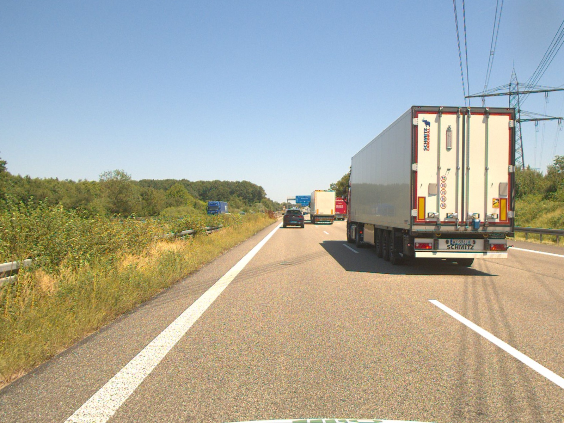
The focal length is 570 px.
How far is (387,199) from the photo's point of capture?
57.7ft

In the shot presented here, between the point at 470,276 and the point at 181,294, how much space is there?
7229 mm

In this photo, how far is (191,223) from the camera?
22820 millimetres

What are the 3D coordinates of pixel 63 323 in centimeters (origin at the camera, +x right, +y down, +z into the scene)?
(-264, 129, 703)

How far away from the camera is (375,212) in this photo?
19815 mm

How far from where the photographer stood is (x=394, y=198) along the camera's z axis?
16.3 m

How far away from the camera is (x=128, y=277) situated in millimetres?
9995

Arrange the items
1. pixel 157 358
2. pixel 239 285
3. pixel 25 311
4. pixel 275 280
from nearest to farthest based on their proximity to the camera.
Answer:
1. pixel 157 358
2. pixel 25 311
3. pixel 239 285
4. pixel 275 280

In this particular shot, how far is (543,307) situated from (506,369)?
4.23 meters

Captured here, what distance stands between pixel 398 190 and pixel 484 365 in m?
10.3

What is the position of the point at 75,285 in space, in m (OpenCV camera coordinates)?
(-3.08, 1.06, 8.66)

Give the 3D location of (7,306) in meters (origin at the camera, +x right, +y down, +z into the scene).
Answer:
(-3.37, 1.12, 7.16)

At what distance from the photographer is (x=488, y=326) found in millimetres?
7776

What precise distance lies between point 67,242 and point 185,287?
289 cm

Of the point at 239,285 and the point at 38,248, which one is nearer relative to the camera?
the point at 38,248

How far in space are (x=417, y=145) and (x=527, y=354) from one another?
25.7 feet

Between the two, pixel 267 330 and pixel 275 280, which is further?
pixel 275 280

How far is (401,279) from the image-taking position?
42.8 feet

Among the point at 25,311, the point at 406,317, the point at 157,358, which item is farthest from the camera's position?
the point at 406,317

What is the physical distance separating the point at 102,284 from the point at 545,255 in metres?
17.6

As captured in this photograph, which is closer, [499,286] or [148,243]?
[499,286]

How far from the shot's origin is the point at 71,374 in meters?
5.55

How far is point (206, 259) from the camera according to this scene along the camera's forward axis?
664 inches
